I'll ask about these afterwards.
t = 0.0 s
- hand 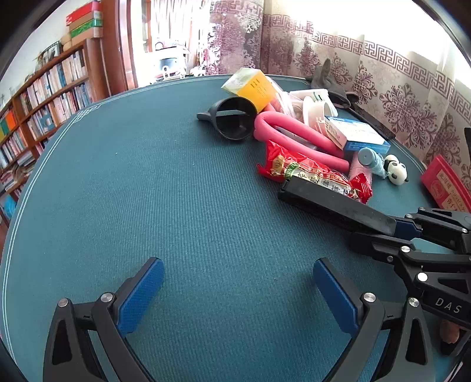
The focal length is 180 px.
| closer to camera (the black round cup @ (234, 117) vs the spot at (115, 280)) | the spot at (115, 280) |
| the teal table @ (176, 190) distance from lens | 15.5 cm |
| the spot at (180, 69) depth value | 226.8 cm |
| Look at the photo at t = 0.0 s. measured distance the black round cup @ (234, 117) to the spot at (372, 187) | 19.6 cm |
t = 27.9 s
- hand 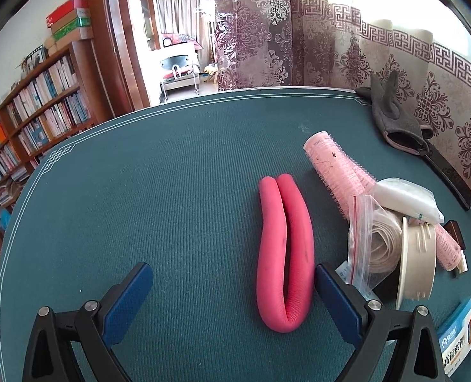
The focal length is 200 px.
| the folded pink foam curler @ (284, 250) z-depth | 10.9 cm |
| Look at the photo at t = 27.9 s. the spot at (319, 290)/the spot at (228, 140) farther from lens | the spot at (228, 140) |
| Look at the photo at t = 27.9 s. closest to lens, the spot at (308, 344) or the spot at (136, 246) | the spot at (308, 344) |
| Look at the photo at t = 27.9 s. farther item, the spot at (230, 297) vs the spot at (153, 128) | the spot at (153, 128) |
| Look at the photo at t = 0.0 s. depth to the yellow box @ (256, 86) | 18.0 cm |
